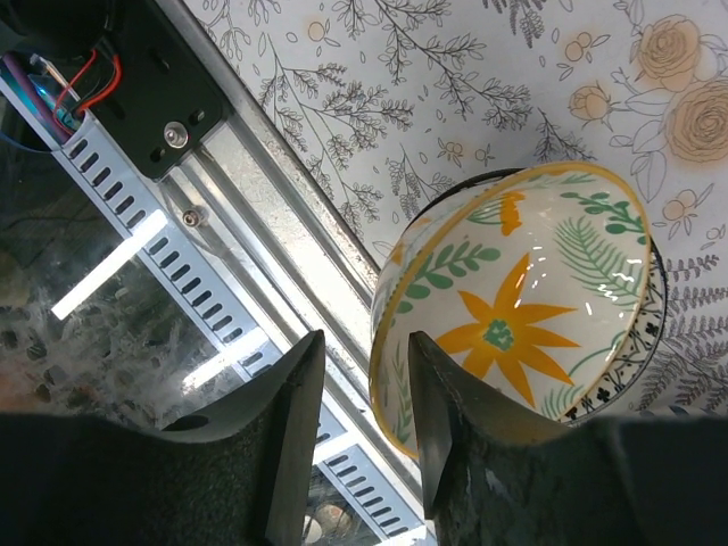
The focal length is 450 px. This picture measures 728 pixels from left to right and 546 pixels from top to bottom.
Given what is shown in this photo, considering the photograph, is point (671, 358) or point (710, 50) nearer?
point (710, 50)

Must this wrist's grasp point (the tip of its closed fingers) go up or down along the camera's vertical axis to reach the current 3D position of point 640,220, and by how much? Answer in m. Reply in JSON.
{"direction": "up", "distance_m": 0.040}

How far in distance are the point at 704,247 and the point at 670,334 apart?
2.11 inches

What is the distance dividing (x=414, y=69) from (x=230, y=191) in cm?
12.9

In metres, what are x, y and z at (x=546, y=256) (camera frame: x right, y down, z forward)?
(0.075, -0.009, 0.187)

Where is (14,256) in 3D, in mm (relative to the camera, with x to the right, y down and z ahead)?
(-255, -16, 317)

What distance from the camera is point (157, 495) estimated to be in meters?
0.040

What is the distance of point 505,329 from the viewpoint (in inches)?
7.99

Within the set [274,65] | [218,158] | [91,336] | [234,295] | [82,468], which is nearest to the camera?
[82,468]

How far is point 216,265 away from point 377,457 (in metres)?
0.177

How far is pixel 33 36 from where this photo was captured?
0.197 meters

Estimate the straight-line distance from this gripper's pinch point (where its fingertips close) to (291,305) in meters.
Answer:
0.151

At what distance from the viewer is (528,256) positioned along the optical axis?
0.188m

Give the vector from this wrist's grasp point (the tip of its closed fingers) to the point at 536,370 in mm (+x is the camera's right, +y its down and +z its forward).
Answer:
(77, 23, 51)

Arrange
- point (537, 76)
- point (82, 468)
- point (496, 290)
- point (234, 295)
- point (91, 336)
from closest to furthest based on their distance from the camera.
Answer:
point (82, 468)
point (496, 290)
point (537, 76)
point (234, 295)
point (91, 336)

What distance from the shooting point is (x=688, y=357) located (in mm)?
258

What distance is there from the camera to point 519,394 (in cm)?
20.1

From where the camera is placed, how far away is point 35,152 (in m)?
0.287

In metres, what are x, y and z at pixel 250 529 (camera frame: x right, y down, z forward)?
(-0.018, 0.038, 0.067)

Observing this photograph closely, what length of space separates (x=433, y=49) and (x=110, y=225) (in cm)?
23.2

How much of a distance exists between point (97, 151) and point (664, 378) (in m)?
0.377

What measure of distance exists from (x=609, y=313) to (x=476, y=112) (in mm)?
121

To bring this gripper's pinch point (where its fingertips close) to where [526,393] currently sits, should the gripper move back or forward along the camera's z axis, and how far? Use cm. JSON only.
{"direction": "forward", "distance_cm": 5.2}

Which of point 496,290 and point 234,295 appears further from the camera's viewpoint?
point 234,295

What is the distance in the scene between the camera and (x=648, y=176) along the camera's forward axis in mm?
229

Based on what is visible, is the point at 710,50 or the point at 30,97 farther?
the point at 30,97

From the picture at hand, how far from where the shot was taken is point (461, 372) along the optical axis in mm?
102
